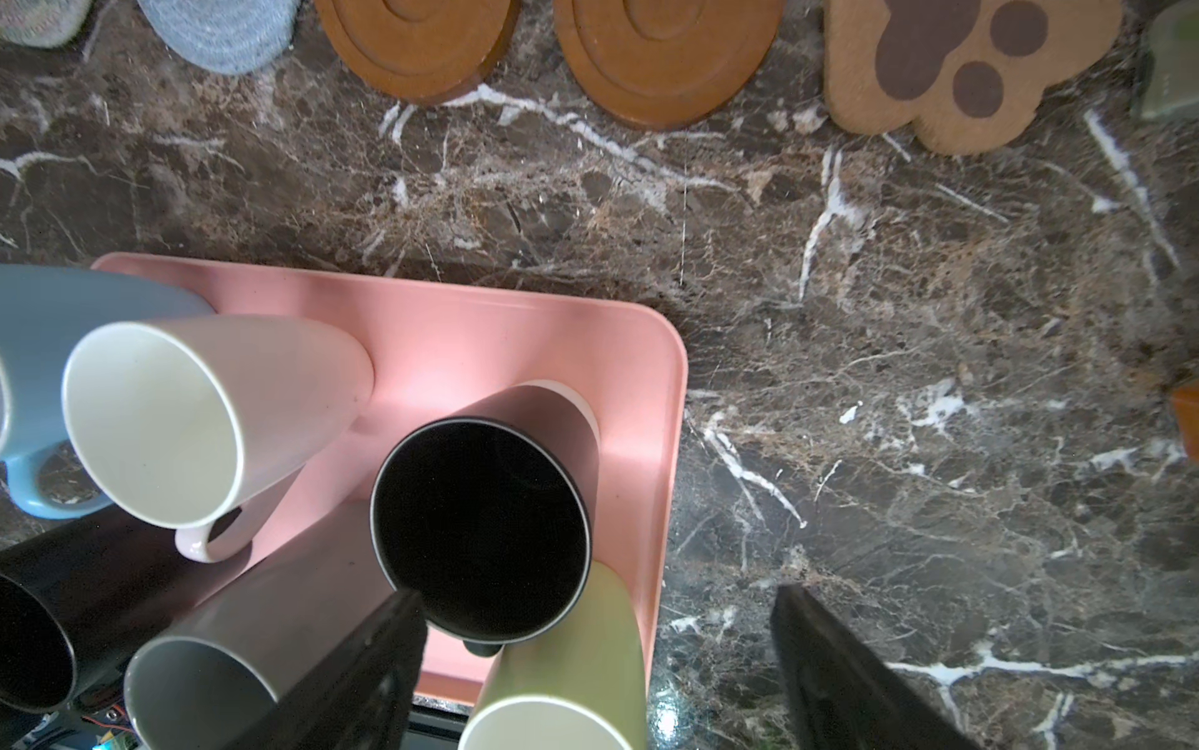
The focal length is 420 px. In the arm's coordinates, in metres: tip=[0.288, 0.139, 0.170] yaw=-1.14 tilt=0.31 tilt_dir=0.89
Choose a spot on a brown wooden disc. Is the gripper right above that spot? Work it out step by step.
Brown wooden disc: at (422, 48)
Where the gripper would land: (631, 411)
Offset right in the picture ~ -0.111 m
Offset up in the picture ~ 0.181 m
Picture right, in the arm's axes = (cos(yaw), sin(yaw)) = (cos(-1.14), sin(-1.14)) = (0.418, -0.909)
Picture up, in the arm's axes = (-sin(yaw), cos(yaw)) = (0.909, 0.418)
Move = offset right * picture right + offset up * picture up = -0.111 * (0.418, -0.909) + 0.181 * (0.909, 0.418) = (0.118, 0.177) m
New position = tip + move = (0.288, 0.139) + (0.118, 0.177) = (0.406, 0.316) m
Length of the move = sqrt(0.118**2 + 0.177**2) = 0.213 m
Lined up (within 0.02 m)? 0.213 >= 0.02, so no
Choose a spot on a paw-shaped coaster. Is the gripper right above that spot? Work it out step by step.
Paw-shaped coaster: at (951, 66)
Where the gripper would land: (631, 411)
Offset right in the picture ~ 0.146 m
Offset up in the picture ~ 0.162 m
Picture right, in the arm's axes = (cos(yaw), sin(yaw)) = (cos(-1.14), sin(-1.14)) = (0.418, -0.909)
Picture up, in the arm's axes = (-sin(yaw), cos(yaw)) = (0.909, 0.418)
Move = offset right * picture right + offset up * picture up = 0.146 * (0.418, -0.909) + 0.162 * (0.909, 0.418) = (0.208, -0.065) m
New position = tip + move = (0.288, 0.139) + (0.208, -0.065) = (0.496, 0.074) m
Length of the move = sqrt(0.208**2 + (-0.065)**2) = 0.218 m
Lined up (within 0.02 m)? 0.218 >= 0.02, so no
